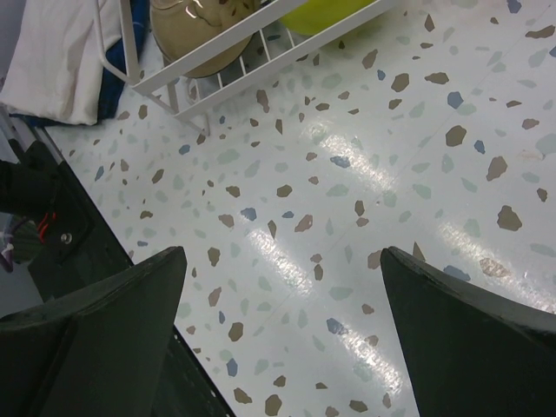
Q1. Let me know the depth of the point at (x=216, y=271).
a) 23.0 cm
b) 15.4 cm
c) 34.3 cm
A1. c) 34.3 cm

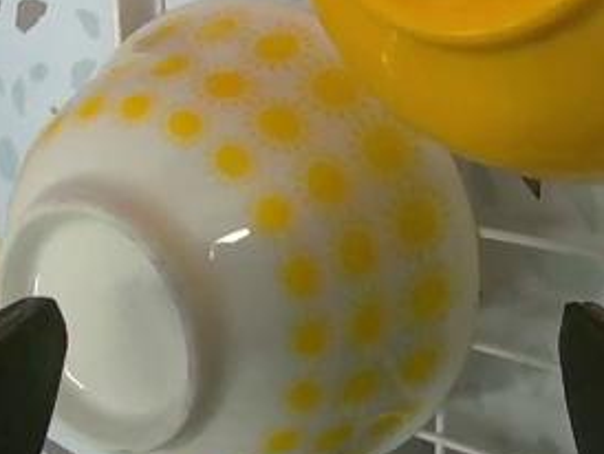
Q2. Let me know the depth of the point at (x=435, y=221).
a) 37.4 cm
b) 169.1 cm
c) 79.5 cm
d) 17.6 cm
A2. d) 17.6 cm

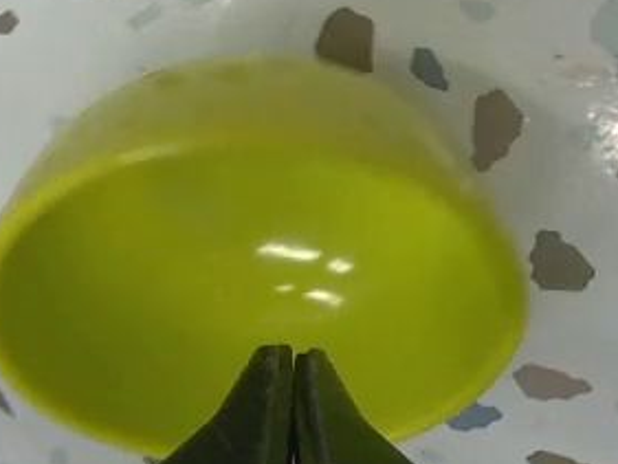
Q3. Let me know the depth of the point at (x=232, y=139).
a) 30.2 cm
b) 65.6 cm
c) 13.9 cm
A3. c) 13.9 cm

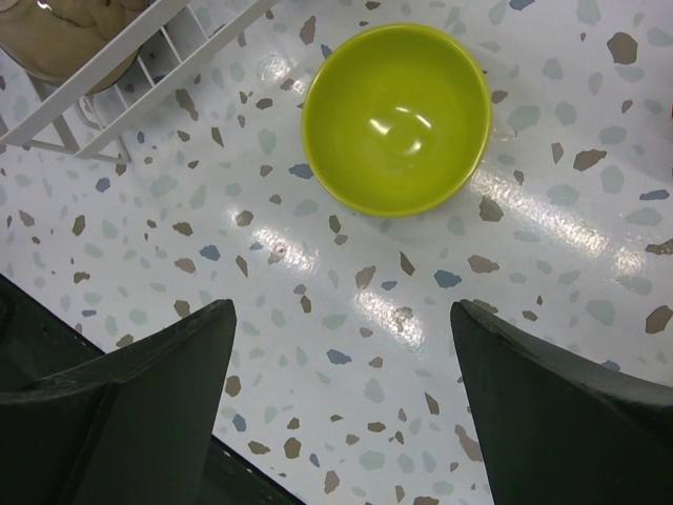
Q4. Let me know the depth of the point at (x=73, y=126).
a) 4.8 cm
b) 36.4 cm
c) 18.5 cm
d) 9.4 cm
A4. b) 36.4 cm

